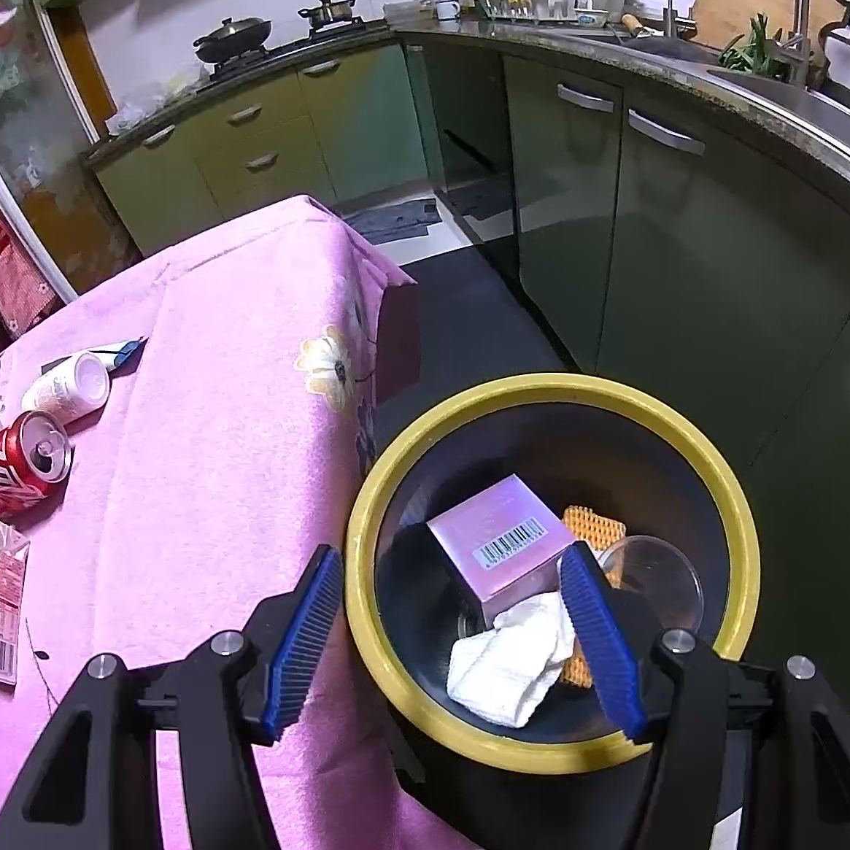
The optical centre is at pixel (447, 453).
Query: Relative to the camera, where is the white tissue? Axes are x right, y down, z forward; units are mm.
Result: (32, 122, 222)
